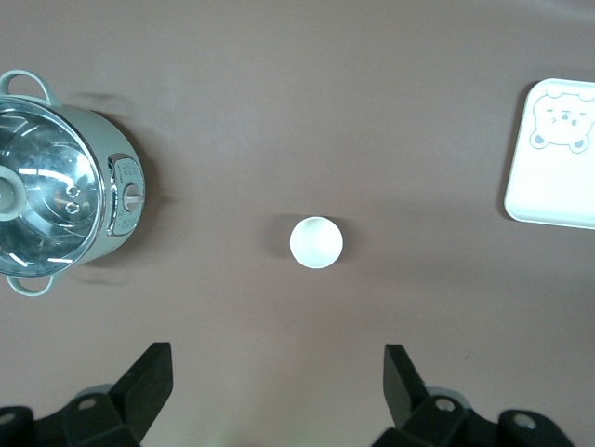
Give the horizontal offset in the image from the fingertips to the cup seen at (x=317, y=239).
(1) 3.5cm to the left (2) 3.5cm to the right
2
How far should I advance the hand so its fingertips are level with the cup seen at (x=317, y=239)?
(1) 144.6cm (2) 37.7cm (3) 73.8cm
2
